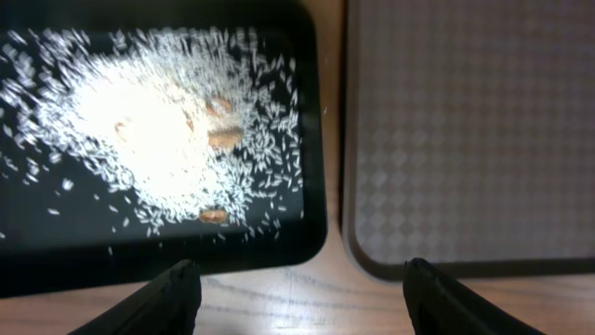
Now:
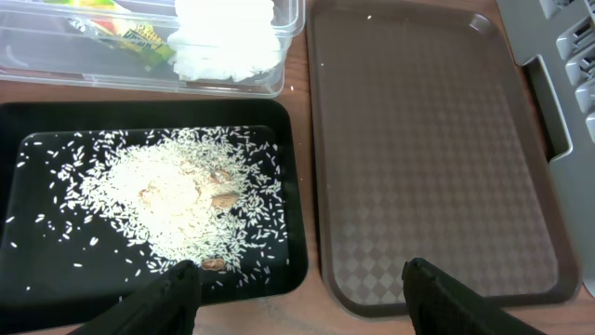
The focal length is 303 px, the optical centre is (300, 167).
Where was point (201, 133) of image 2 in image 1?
[190, 42]
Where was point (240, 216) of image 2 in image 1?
[245, 159]
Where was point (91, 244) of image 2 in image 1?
[65, 188]
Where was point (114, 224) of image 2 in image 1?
[90, 165]
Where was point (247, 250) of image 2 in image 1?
[254, 201]
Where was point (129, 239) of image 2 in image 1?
[111, 184]
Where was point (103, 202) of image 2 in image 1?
[71, 137]
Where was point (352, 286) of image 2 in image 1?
[375, 243]
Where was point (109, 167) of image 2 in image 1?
[71, 89]
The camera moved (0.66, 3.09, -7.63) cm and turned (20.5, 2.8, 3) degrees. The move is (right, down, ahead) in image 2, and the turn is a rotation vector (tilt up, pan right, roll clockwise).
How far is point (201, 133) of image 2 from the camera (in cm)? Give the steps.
Match in image 1: (190, 42)
Lens distortion: small
Without the rotation = (190, 42) rotated by (-20.5, -2.8, -3) degrees = (178, 161)
Parallax in y = 161 − 133 = 28 px
Pixels from centre = 161 − 167 = -6 px
Depth = (focal length × move down − pixels from centre × move ahead) / parallax = (303 × 3.09 − (-6) × (-7.63)) / 28 = (936.27 − 45.78) / 28 = 890.49 / 28 = 31.8 cm
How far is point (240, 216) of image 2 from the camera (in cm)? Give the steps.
Match in image 1: (245, 159)
Lens distortion: small
Without the rotation = (245, 159) rotated by (-20.5, -2.8, -3) degrees = (228, 275)
Parallax in y = 275 − 216 = 59 px
Pixels from centre = 275 − 167 = 108 px
Depth = (focal length × move down − pixels from centre × move ahead) / parallax = (303 × 3.09 − 108 × (-7.63)) / 59 = (936.27 − (-824.04)) / 59 = 1760.31 / 59 = 29.8 cm
